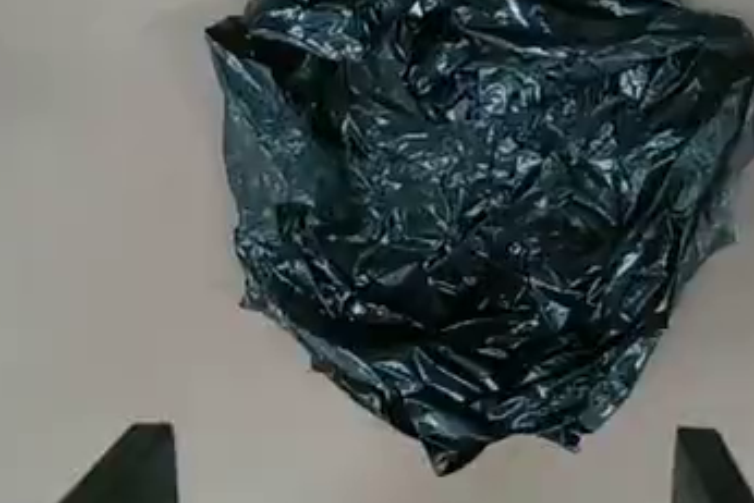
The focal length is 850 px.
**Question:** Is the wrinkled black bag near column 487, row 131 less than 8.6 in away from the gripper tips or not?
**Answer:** no

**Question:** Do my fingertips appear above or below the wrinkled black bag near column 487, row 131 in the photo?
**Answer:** below

